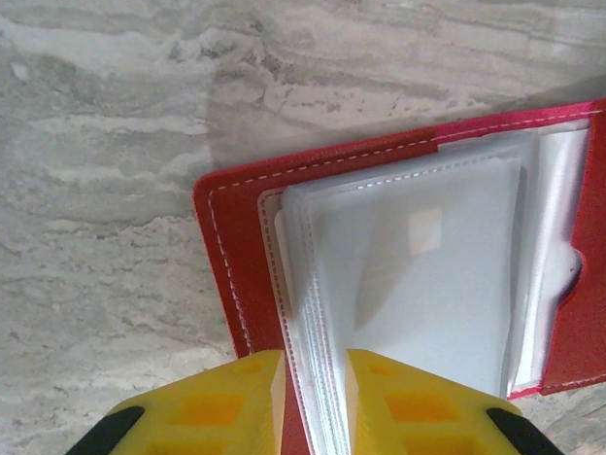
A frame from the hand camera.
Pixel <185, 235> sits 8.9 centimetres from the camera.
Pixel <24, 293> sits 8.5 centimetres from the camera.
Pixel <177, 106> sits 7.8 centimetres from the camera.
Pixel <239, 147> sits 8.4 centimetres from the camera.
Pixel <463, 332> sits 10.5 centimetres from the camera.
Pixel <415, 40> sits 8.4 centimetres from the camera.
